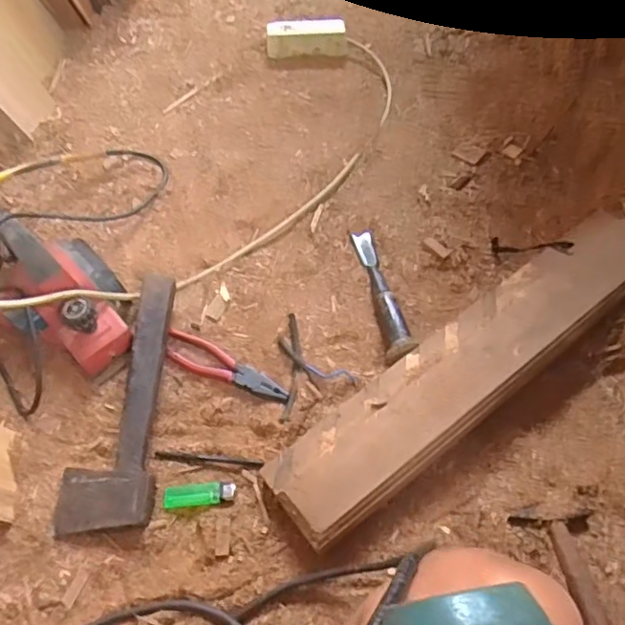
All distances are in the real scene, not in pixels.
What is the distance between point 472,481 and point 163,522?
14.45 inches

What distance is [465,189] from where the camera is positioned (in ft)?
3.12

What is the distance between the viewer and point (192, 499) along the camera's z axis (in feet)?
2.25

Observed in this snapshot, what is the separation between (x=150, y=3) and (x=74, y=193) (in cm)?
57.3

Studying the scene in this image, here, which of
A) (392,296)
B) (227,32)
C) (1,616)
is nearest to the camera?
(1,616)

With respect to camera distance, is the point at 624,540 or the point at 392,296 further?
the point at 392,296

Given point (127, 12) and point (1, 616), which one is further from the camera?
point (127, 12)

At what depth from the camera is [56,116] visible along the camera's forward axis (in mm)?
1066

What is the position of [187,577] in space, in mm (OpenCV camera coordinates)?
(-139, 296, 655)

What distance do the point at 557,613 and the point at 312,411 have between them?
41.3 centimetres

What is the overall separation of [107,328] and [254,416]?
232 millimetres

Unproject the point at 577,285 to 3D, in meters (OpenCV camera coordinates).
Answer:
(0.349, -0.036, 0.772)

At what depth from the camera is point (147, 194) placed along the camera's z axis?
38.21 inches

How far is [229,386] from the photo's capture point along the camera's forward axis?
773 millimetres

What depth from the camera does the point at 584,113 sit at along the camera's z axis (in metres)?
1.01

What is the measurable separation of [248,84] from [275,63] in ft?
0.29

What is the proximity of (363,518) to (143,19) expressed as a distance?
1.14 metres

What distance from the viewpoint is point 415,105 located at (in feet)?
3.62

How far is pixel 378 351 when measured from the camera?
79.5 centimetres

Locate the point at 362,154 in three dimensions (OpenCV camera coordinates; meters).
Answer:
(0.086, -0.271, 1.006)

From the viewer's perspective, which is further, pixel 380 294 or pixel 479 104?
pixel 479 104

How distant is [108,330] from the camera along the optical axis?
0.79 meters

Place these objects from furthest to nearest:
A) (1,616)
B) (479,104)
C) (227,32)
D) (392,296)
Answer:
(227,32) → (479,104) → (392,296) → (1,616)
